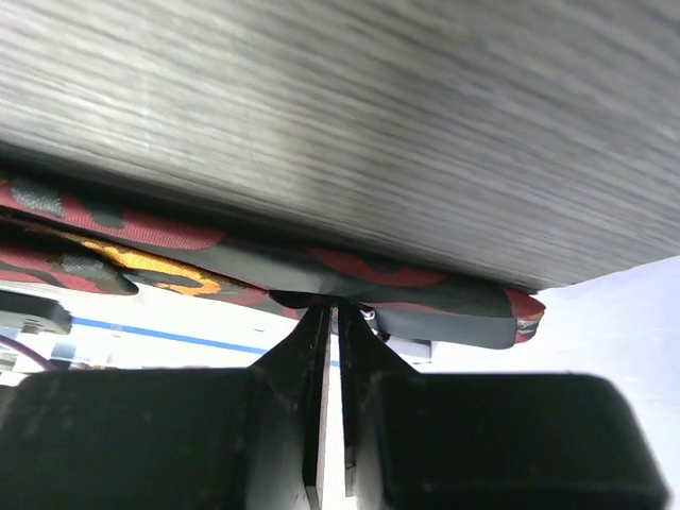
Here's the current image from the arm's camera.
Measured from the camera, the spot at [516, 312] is 11.2 centimeters away.
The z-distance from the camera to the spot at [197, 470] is 3.1 centimeters.
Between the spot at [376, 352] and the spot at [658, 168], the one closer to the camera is the spot at [658, 168].
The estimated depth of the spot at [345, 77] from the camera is 5.3 centimeters.
